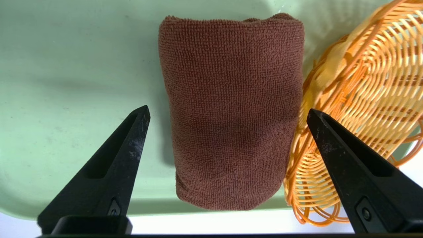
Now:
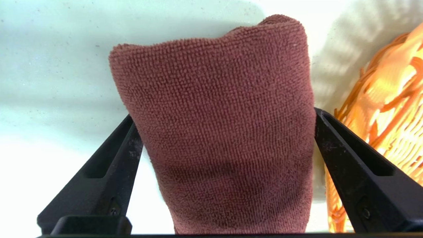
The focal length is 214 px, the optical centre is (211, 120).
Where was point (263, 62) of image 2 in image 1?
[278, 46]
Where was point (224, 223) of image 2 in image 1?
[227, 169]
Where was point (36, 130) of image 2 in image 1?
[59, 87]
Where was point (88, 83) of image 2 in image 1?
[114, 49]
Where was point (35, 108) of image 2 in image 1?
[61, 66]
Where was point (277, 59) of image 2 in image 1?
[286, 46]
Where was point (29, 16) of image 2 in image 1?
out of view
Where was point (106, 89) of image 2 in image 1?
[130, 55]
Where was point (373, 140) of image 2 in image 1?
hidden
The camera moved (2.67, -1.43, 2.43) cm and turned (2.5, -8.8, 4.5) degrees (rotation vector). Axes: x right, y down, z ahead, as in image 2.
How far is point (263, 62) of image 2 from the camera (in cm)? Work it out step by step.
Match in image 1: (278, 46)
Lens distortion: small
With the camera's turn undone = (278, 46) rotated by (-2.5, 8.8, -4.5) degrees = (309, 46)
Shift in x = 309 - 263 = 46 px
Pixels from centre = 309 - 211 = 98 px
Depth = (focal length × move right - pixels from centre × move ahead) / shift = (214 × 2.67 - 98 × 2.43) / 46 = (571.38 - 238.14) / 46 = 333.24 / 46 = 7.2 cm
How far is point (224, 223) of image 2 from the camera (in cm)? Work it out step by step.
Match in image 1: (227, 169)
Lens distortion: small
With the camera's turn undone = (227, 169) rotated by (-2.5, 8.8, -4.5) degrees = (265, 178)
Shift in y = 178 - 223 = -45 px
Pixels from centre = 178 - 120 = 58 px
Depth = (focal length × move down - pixels from centre × move ahead) / shift = (214 × (-1.43) - 58 × 2.43) / (-45) = (-306.02 - 140.94) / (-45) = -446.96 / (-45) = 9.9 cm
